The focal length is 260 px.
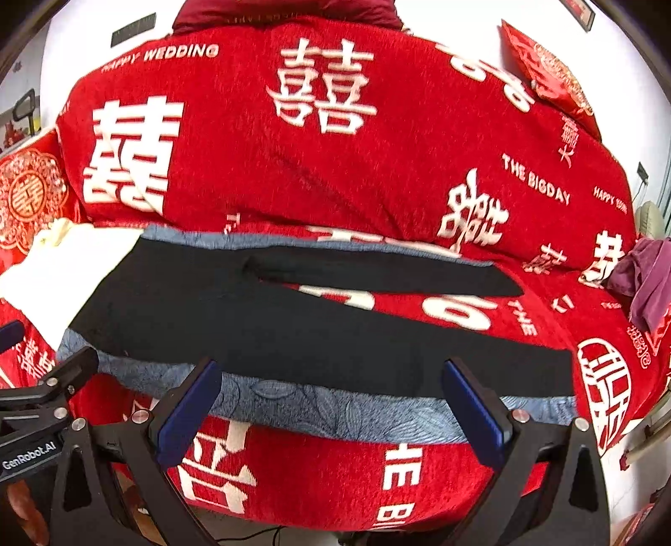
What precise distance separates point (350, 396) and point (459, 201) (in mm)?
481

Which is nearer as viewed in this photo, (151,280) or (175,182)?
(151,280)

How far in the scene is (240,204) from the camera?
1.775ft

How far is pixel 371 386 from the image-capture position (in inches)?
10.51

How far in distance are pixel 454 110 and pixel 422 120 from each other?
0.090m

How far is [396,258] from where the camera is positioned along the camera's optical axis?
49.2 centimetres

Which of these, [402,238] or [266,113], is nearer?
[266,113]

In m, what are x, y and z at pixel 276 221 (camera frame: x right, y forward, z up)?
(-0.131, 0.565, 0.115)

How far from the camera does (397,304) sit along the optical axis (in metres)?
0.398

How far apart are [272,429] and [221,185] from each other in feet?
1.640

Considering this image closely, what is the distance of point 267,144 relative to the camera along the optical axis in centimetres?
49.6

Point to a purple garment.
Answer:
(648, 281)

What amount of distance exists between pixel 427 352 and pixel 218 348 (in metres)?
0.261

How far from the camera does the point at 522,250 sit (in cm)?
56.9

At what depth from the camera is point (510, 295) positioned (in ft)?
1.505

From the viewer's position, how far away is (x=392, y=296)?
41.3 centimetres

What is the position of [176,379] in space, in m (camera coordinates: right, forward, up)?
(-0.179, 0.235, -0.118)

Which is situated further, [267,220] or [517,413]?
[267,220]
